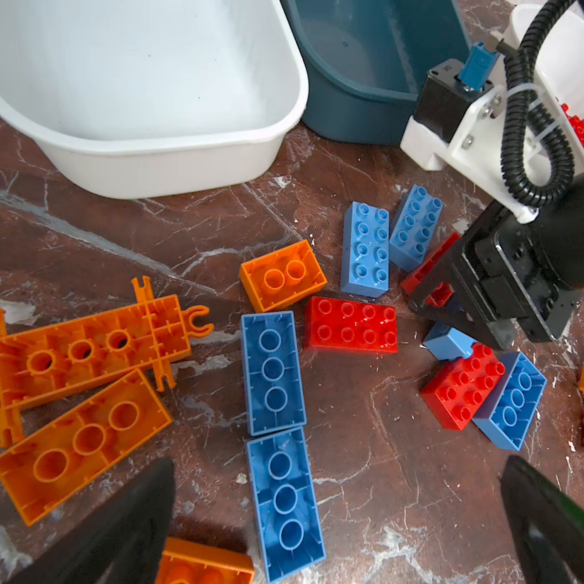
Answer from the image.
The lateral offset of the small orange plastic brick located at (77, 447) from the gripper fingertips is 12.0 centimeters left.
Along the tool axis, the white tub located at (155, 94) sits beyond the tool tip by 21.3 centimeters.
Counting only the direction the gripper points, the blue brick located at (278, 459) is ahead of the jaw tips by 6.5 centimeters.
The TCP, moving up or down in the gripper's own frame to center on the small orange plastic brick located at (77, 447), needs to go 4.2 centimeters down.
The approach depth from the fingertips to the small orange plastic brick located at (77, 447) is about 4.6 centimeters.
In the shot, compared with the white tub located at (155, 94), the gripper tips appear lower.
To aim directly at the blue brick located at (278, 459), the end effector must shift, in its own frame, down.
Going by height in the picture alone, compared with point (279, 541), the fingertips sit higher.
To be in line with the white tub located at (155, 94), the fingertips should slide 12.9 centimeters left.
